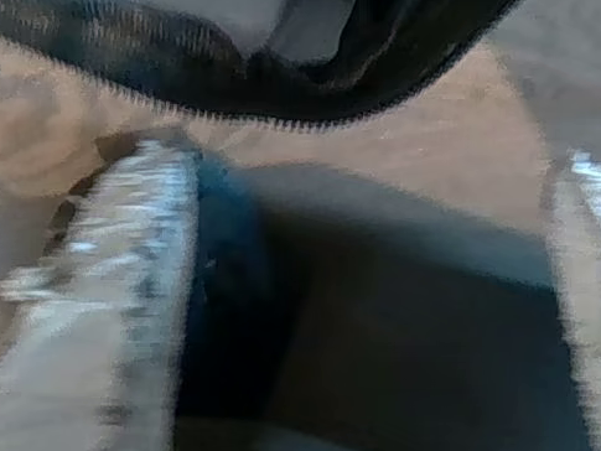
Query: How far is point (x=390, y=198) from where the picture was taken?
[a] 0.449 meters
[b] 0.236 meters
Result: [a]
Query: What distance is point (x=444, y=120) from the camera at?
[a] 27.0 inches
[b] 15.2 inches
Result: [b]
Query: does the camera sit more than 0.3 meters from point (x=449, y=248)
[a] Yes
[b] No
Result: [a]
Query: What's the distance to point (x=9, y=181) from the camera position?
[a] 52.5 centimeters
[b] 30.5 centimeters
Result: [a]
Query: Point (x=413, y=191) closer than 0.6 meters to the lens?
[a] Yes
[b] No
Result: [a]
